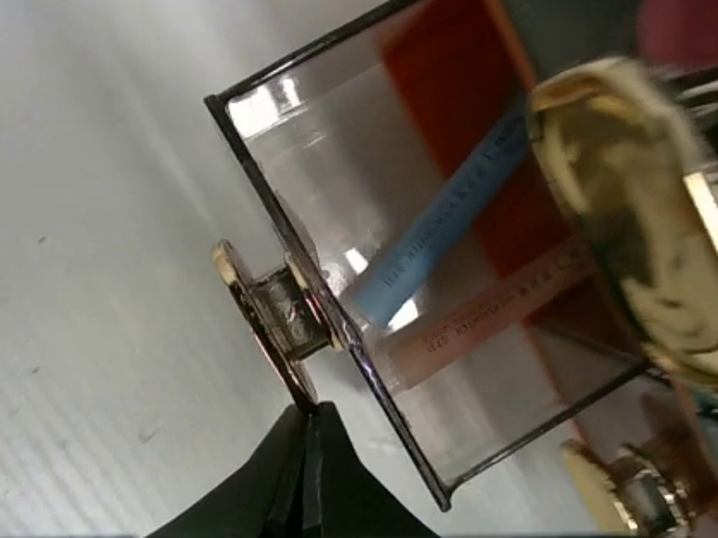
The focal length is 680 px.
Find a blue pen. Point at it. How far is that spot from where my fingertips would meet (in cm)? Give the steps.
Where the fingertips would meet: at (312, 417), depth ≈ 14.9 cm
Blue pen: at (404, 265), depth ≈ 17.7 cm
Forward = object depth − fingertip depth = 17.7 − 14.9 = 2.8 cm
Right of the fingertips ≈ 2.3 cm
Down from the fingertips ≈ -3.6 cm
Straight-line distance = √(forward² + right² + down²) = √(2.8² + 2.3² + (-3.6)²) = 5.1 cm
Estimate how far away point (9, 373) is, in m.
0.174
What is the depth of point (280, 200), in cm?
17.4
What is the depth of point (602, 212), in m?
0.076
